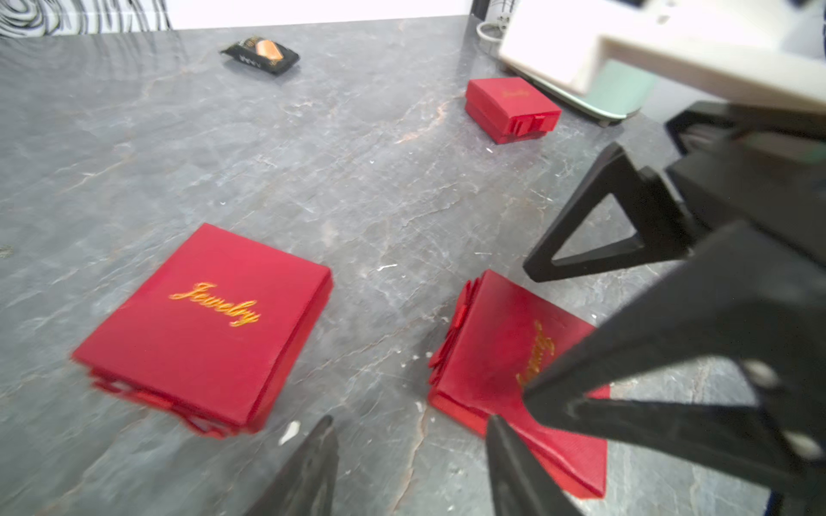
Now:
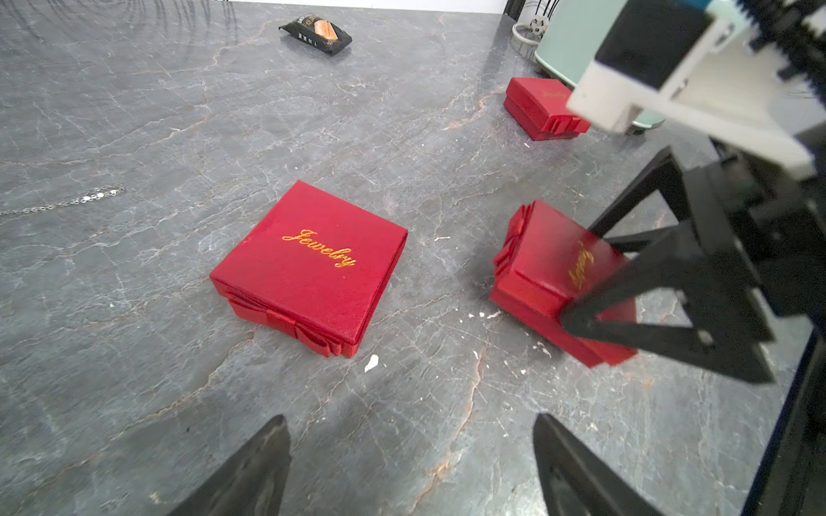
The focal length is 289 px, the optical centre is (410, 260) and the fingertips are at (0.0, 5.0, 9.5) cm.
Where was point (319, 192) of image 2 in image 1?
[227, 235]
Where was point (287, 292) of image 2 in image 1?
[165, 367]
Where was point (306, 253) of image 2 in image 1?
[197, 313]
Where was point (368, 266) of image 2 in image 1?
[274, 321]
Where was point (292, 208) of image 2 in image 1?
[188, 259]
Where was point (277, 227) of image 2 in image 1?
[167, 284]
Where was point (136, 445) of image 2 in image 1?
out of view
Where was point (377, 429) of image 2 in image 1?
out of view
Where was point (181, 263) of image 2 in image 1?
[70, 332]
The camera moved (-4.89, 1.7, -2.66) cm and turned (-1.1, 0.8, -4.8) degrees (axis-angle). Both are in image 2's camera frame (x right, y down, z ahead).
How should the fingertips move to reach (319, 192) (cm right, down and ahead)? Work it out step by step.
Match in image 1: (227, 235)
Lens distortion: small
Without the rotation = (227, 235) rotated by (1.1, -0.8, 4.8) degrees = (224, 214)
Parallax in x = 224 - 319 = -95 px
Pixels from centre = 224 - 410 = -186 px
Depth = (focal length * move right - pixels from centre * move ahead) / parallax = (289 * (-4.89) - (-186) * (-2.66)) / (-95) = (-1413.21 - 494.76) / (-95) = -1907.97 / (-95) = 20.1 cm
Right of the camera ≈ -6.3 cm
Down from the camera ≈ -4.4 cm
Offset = (right, down, depth) - fingertips = (-6.3, -4.4, 20.1) - (0.0, 5.0, 9.5) = (-6.3, -9.4, 10.6) cm
Between the fingers? no
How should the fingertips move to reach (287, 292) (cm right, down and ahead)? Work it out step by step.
Match in image 1: (165, 367)
Lens distortion: small
Without the rotation = (165, 367) rotated by (1.1, -0.8, 4.8) degrees = (152, 341)
Parallax in x = 152 - 287 = -135 px
Pixels from centre = 152 - 410 = -258 px
Depth = (focal length * move right - pixels from centre * move ahead) / parallax = (289 * (-4.89) - (-258) * (-2.66)) / (-135) = (-1413.21 - 686.28) / (-135) = -2099.49 / (-135) = 15.6 cm
Right of the camera = (x - centre x) * depth / focal length = (287 - 410) * 15.6 / 289 = -6.6 cm
Down from the camera = (y - centre y) * depth / focal length = (292 - 260) * 15.6 / 289 = 1.7 cm
Offset = (right, down, depth) - fingertips = (-6.6, 1.7, 15.6) - (0.0, 5.0, 9.5) = (-6.6, -3.3, 6.1) cm
Between the fingers? no
